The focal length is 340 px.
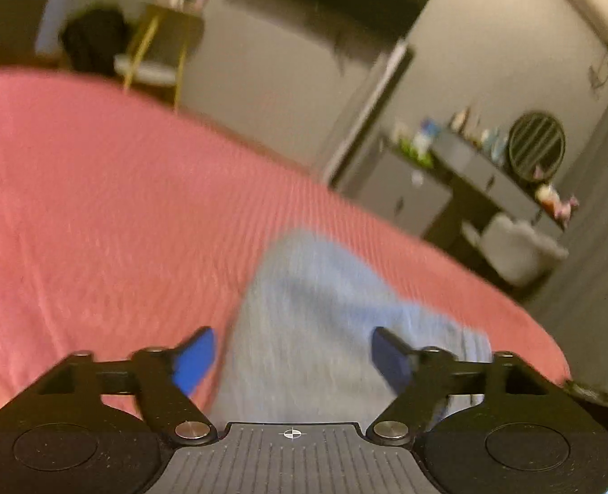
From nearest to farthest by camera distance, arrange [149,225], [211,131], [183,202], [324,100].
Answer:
[149,225], [183,202], [211,131], [324,100]

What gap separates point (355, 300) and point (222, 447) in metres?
0.311

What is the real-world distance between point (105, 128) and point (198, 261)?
0.323 meters

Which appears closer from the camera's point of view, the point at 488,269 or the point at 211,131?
the point at 211,131

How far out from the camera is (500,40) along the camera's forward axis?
138.6 centimetres

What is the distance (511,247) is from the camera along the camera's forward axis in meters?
1.388

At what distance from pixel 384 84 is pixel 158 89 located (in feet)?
4.080

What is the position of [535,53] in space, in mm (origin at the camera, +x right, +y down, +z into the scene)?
(1372, -1141, 1373)

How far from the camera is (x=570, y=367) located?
1.154 meters

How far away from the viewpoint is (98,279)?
0.903ft

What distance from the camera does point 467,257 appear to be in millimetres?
1709

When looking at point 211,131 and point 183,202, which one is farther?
point 211,131

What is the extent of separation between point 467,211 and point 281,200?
4.501 feet

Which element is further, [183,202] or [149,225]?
[183,202]

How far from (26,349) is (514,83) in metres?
2.201

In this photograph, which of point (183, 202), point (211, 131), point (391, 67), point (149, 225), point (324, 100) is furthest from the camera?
point (324, 100)

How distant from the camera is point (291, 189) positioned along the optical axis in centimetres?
62.5

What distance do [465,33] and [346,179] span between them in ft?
3.633

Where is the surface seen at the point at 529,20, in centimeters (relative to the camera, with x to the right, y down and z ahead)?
(132.8, -132.5, 127.5)

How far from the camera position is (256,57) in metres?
1.677

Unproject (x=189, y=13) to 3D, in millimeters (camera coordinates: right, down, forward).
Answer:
(-604, -1262, 1412)

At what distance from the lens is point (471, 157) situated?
1.438 m

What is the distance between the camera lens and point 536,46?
1346mm
